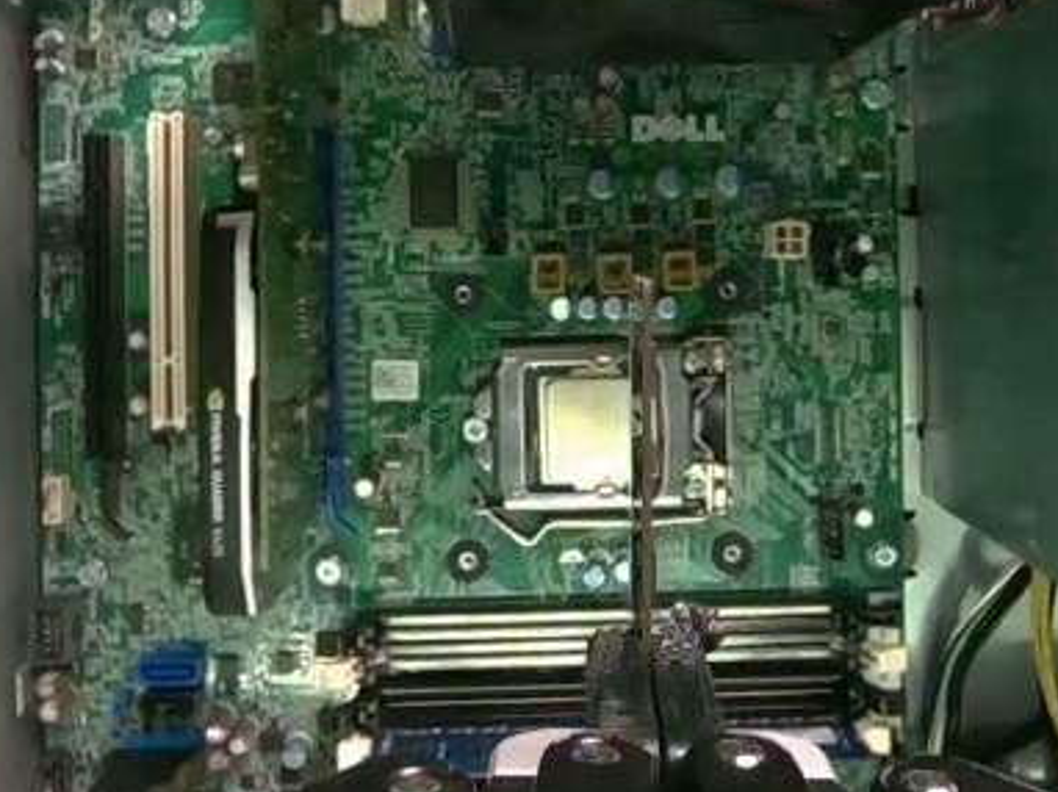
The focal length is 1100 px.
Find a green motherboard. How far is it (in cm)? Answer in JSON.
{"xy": [474, 231], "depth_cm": 31.2}
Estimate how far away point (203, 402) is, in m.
0.240
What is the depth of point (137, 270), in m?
0.304
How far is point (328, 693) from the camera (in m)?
0.296
